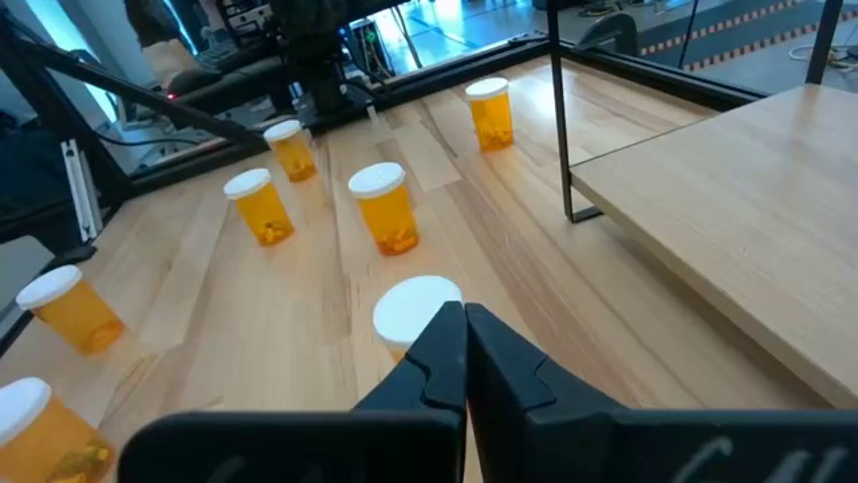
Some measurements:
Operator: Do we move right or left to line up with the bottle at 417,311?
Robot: Left.
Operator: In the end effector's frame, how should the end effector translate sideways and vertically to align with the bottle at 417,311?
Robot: Left by 1.5 cm, down by 4.7 cm.
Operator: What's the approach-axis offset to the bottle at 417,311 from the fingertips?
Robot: 8.7 cm.
